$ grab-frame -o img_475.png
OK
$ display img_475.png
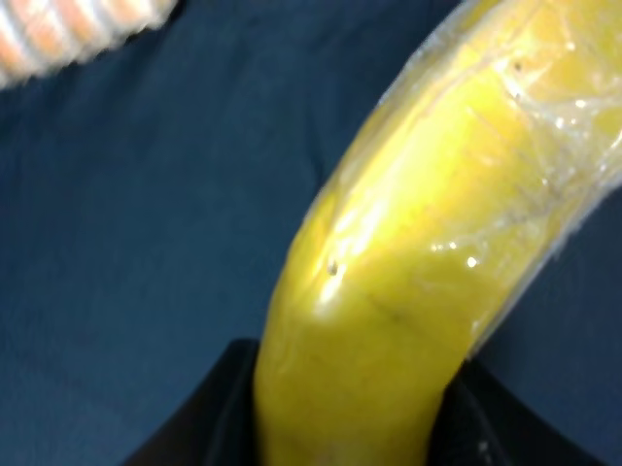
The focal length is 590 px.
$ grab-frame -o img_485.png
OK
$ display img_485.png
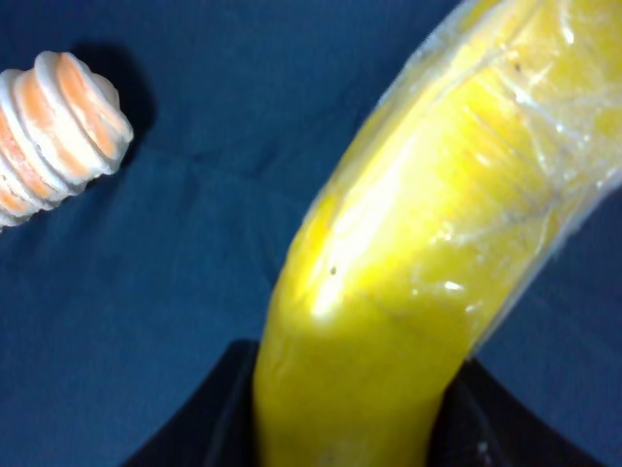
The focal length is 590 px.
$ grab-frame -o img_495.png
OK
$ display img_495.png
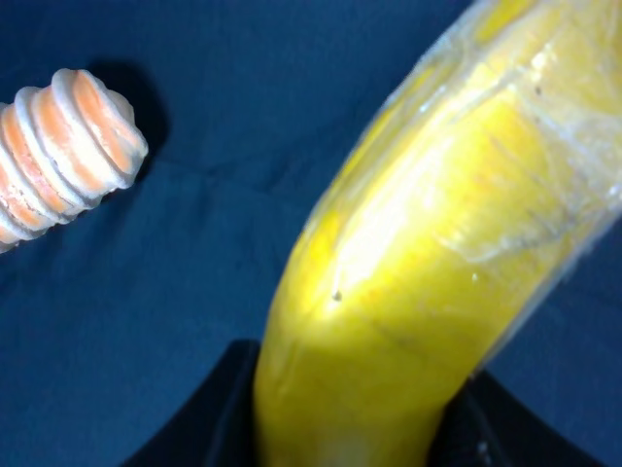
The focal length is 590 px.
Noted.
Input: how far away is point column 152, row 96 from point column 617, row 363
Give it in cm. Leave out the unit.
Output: 26.6
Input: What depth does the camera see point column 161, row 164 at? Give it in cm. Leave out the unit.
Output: 30.7
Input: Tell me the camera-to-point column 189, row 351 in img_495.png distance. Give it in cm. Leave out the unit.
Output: 31.0
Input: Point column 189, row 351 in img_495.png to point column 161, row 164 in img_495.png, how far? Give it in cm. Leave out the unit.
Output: 9.8
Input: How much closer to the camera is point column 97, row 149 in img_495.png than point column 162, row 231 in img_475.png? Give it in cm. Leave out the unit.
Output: 4.1
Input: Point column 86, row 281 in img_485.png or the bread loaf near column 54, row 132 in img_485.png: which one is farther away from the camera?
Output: point column 86, row 281 in img_485.png
